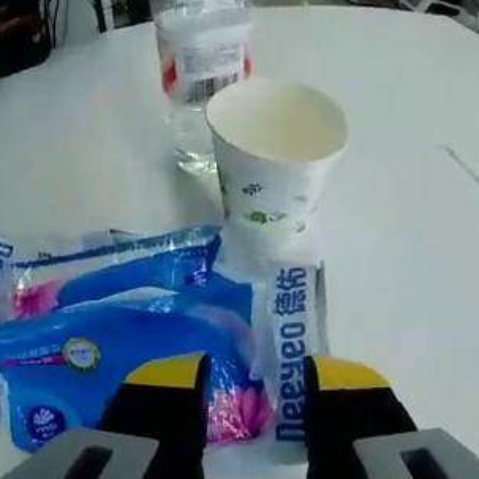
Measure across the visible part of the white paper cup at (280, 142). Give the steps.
Actual size ≈ 8.9 cm
Edge pixels: (268, 80), (298, 235)
Apparent size = √((298 − 268)² + (235 − 80)²) = 158 px
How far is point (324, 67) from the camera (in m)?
0.378
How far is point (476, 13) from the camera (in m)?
2.246
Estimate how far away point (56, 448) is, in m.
0.050
